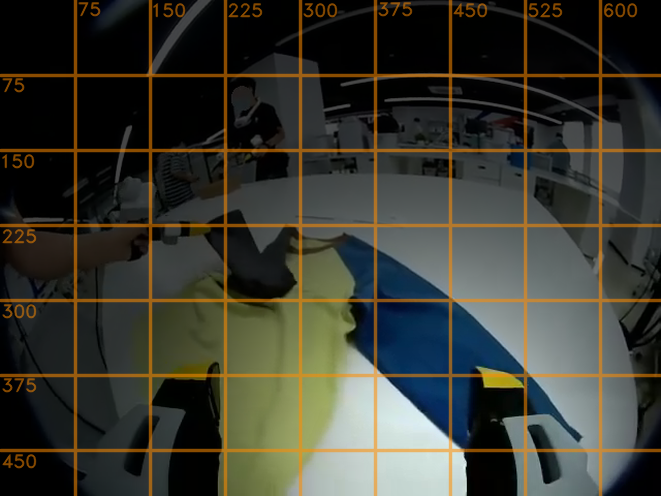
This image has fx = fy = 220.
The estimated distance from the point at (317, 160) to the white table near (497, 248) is 109 inches.
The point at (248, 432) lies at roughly 5 inches from the camera.
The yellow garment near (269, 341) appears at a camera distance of 9 inches.
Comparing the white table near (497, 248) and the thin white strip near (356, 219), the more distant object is the thin white strip.
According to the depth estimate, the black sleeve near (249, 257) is 13 inches from the camera.
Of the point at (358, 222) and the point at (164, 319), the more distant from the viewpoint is the point at (358, 222).
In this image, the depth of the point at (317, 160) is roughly 105 inches.
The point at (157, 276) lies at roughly 16 inches from the camera.
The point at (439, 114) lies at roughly 180 inches from the camera.
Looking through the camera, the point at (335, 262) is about 13 inches away.
